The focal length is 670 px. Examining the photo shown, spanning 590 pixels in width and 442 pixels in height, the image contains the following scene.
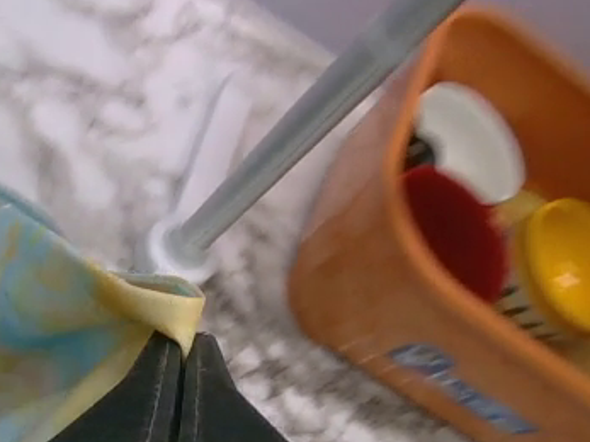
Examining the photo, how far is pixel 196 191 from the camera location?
1.715ft

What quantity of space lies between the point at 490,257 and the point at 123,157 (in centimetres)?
28.4

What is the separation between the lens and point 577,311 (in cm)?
57.3

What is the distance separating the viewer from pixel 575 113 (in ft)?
1.957

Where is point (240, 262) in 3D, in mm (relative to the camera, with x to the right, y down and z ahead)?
(-44, 33, 530)

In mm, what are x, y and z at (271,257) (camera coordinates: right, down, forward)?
(-20, 30, 546)

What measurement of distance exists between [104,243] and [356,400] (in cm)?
23.1

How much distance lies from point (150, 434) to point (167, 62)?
53.6 cm

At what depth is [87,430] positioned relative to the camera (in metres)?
0.085

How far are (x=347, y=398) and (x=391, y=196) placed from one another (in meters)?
0.199

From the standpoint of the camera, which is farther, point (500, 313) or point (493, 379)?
point (500, 313)

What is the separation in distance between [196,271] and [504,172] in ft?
0.924

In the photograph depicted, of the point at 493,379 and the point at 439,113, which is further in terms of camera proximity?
the point at 439,113

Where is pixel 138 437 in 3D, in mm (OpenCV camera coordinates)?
(-20, 28, 83)

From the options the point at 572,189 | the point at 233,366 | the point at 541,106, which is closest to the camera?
the point at 233,366

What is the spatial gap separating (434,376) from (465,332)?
2.83 inches

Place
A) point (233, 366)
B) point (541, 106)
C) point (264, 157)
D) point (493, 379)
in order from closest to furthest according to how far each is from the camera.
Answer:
point (264, 157) < point (493, 379) < point (233, 366) < point (541, 106)

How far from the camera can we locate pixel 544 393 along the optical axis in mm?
438

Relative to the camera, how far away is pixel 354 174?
481 millimetres

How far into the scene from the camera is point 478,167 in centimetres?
57.9

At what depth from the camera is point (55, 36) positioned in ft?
1.759

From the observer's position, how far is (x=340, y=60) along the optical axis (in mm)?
321

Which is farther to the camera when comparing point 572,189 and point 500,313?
point 572,189
